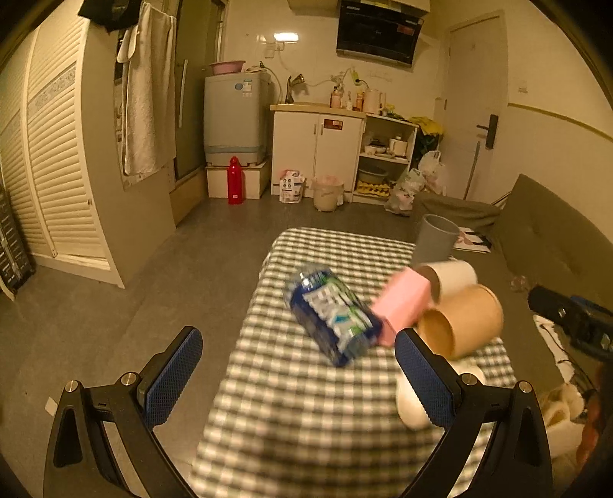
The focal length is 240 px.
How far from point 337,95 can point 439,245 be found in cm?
183.0

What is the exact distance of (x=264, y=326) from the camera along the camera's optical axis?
28.2 centimetres

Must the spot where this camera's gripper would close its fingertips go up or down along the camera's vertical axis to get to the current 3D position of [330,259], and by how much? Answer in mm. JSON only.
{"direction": "up", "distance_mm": 40}

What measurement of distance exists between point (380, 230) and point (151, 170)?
5.007 feet

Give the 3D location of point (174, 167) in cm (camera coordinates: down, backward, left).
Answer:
(-65.0, -137.7, 85.0)

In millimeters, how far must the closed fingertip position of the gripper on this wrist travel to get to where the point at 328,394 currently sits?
136

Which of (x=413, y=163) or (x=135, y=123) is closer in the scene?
(x=135, y=123)

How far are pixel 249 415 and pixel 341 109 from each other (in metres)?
1.953

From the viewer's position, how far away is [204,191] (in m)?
1.868

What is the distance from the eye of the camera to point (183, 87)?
1145 millimetres

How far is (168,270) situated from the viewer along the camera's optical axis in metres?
1.122

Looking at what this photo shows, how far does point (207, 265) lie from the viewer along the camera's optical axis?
1183 millimetres

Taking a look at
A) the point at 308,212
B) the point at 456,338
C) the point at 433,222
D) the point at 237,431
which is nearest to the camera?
the point at 237,431

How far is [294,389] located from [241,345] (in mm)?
81

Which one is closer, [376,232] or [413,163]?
[376,232]

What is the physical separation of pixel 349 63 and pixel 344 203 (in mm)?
1400

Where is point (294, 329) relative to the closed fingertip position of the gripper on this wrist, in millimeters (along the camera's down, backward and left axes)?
(48, -153, 4)

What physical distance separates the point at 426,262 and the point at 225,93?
1.821 metres

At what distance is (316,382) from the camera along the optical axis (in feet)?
0.743

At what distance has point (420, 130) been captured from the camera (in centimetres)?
164.5

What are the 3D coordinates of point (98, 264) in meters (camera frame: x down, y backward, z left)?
(0.012, -0.922, 1.057)

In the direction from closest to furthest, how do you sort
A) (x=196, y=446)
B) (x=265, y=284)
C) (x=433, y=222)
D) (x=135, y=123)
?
1. (x=265, y=284)
2. (x=433, y=222)
3. (x=196, y=446)
4. (x=135, y=123)

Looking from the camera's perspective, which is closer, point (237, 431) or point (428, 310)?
point (237, 431)

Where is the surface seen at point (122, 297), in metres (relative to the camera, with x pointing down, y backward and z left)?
(0.172, -0.923, 0.867)

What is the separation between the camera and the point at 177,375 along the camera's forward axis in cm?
8.0

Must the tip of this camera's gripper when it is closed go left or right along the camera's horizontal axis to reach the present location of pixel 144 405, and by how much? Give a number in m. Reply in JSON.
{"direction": "left", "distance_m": 0.051}

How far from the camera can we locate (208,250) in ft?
4.247
